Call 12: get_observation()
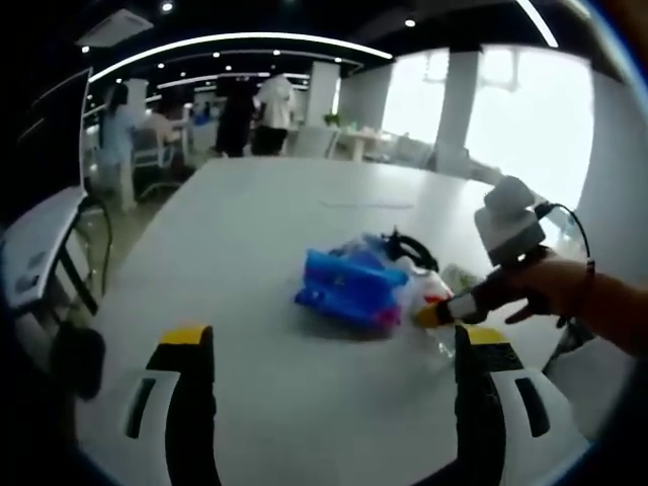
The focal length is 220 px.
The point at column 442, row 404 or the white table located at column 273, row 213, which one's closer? point at column 442, row 404
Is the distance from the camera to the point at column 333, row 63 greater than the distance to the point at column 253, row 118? Yes
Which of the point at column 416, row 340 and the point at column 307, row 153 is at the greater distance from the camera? point at column 307, row 153
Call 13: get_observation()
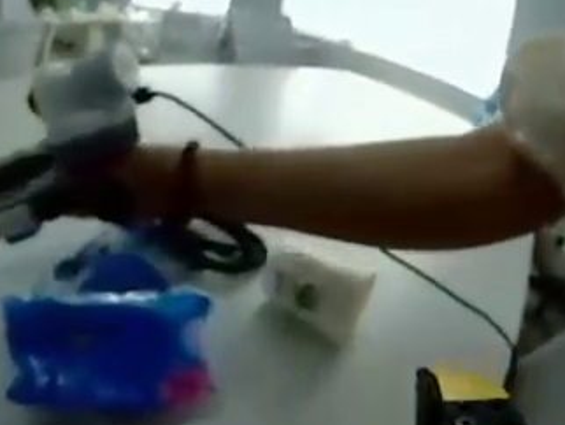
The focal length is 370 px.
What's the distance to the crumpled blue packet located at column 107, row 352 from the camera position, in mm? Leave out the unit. 194
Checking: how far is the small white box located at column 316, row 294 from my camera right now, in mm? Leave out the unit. 285
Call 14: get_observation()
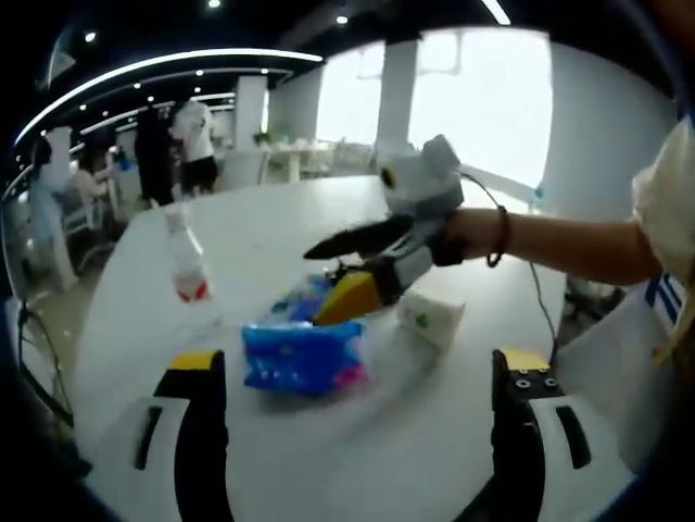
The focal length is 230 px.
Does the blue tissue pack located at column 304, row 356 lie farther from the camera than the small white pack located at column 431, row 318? No
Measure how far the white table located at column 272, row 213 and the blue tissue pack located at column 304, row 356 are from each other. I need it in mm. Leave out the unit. 568
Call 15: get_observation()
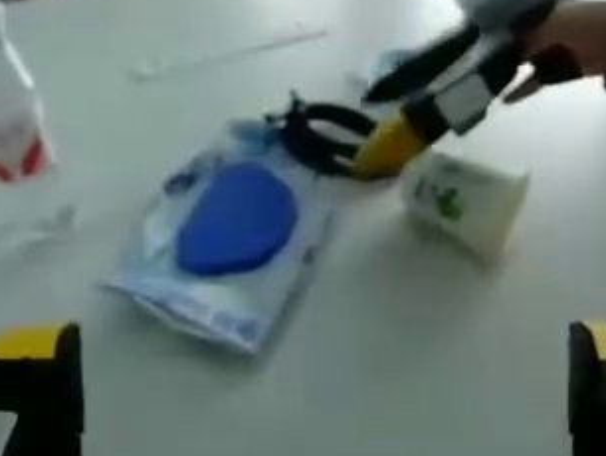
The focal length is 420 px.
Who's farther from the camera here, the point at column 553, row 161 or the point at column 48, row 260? point at column 553, row 161
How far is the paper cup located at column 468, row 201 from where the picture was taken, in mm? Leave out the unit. 265
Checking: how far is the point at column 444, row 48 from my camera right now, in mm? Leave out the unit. 266
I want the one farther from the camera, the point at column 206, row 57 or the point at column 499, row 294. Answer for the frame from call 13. point at column 206, row 57
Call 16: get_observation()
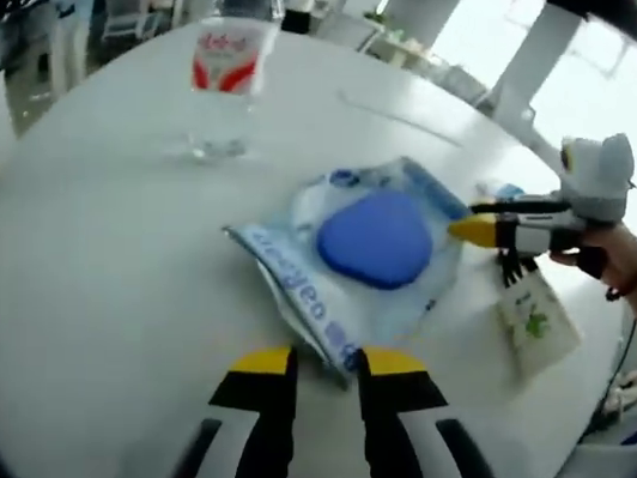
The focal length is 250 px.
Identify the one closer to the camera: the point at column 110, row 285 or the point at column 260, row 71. point at column 110, row 285
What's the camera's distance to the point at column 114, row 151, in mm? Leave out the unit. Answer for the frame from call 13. 230
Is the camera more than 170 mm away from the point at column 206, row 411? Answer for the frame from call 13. Yes
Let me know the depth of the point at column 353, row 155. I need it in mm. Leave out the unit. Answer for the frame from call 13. 249
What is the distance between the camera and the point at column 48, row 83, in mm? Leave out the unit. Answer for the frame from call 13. 187
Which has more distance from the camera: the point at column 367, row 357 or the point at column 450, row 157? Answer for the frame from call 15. point at column 450, row 157
